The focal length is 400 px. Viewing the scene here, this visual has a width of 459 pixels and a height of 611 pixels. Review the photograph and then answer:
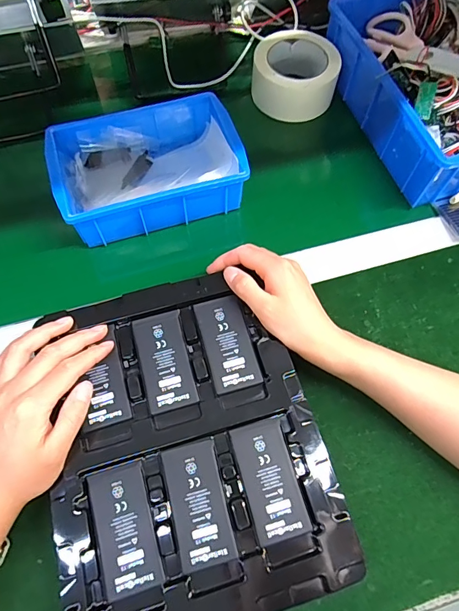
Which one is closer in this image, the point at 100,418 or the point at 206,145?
the point at 100,418

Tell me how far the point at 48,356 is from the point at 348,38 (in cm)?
50.9

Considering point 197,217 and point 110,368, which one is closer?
point 110,368

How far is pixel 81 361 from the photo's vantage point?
0.334 meters

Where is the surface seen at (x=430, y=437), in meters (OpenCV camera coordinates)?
(0.173, 0.114, 0.347)

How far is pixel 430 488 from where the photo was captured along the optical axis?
0.356m

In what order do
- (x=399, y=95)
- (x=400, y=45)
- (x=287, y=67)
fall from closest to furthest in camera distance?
(x=399, y=95) < (x=400, y=45) < (x=287, y=67)

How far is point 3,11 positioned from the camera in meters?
0.451

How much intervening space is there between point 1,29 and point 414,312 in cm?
55.7

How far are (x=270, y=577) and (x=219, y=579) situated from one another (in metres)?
0.037

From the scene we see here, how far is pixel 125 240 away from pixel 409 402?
33.9 cm

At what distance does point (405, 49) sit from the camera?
0.487m

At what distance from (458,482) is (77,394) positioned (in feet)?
1.110

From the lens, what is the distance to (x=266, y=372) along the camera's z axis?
35.4cm

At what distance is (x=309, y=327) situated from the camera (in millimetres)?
355

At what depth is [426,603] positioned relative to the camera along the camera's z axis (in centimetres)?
32.2

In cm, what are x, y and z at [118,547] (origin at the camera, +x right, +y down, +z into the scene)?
(-8.4, 18.2, 30.2)

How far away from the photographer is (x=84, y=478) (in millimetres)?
322

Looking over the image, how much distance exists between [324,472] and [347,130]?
1.512ft

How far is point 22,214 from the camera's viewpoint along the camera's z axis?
654 mm

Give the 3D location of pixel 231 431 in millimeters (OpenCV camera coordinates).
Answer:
(2, 106, 338)

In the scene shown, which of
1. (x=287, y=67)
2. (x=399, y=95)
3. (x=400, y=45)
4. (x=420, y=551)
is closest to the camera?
(x=420, y=551)

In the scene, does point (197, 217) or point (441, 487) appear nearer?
point (441, 487)
